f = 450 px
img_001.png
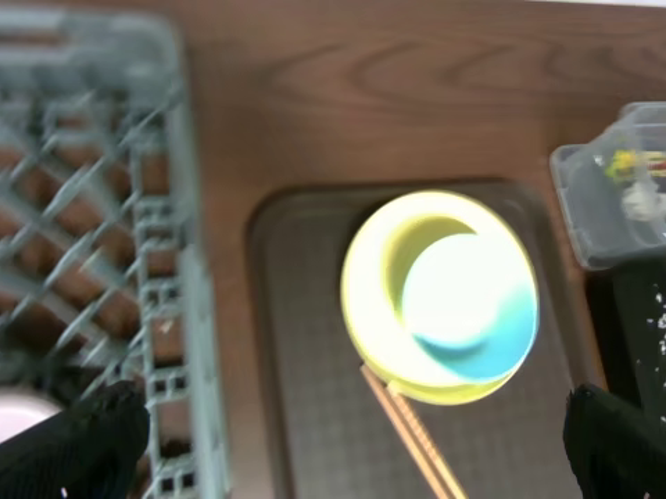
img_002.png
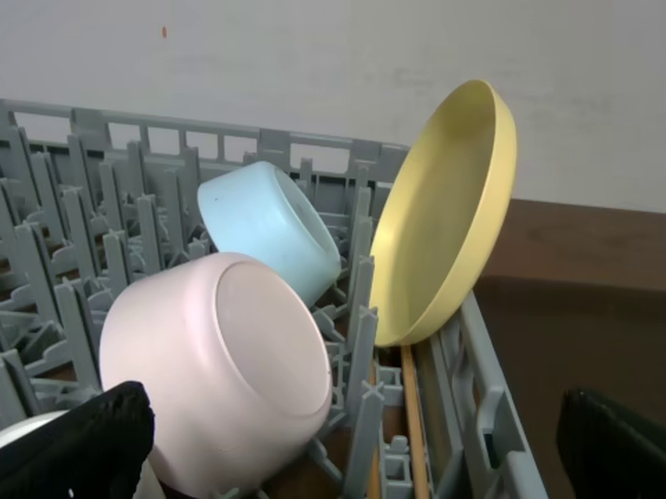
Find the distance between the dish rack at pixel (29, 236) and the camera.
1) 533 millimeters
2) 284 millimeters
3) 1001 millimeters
2) 284 millimeters
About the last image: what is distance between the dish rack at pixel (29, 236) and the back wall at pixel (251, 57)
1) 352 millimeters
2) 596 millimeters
1) 352 millimeters
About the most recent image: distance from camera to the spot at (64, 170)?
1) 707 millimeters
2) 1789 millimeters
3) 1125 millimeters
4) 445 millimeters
4) 445 millimeters
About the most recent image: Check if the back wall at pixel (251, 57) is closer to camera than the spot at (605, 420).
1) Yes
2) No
2) No
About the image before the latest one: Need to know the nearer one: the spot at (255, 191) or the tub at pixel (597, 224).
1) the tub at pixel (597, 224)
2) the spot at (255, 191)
2) the spot at (255, 191)
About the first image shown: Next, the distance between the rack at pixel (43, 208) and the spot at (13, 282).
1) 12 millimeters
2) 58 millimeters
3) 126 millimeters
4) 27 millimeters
2) 58 millimeters
